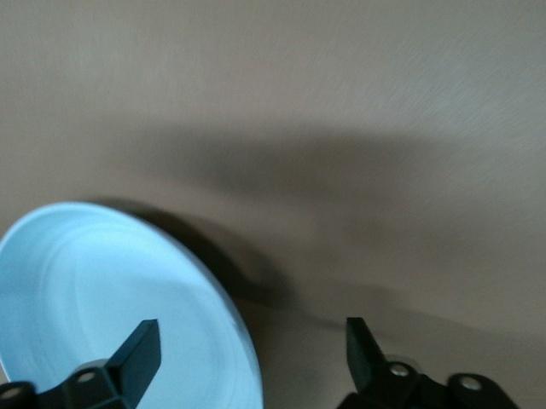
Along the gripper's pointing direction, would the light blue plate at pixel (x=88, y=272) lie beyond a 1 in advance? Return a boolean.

true

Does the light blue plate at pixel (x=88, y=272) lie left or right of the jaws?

left

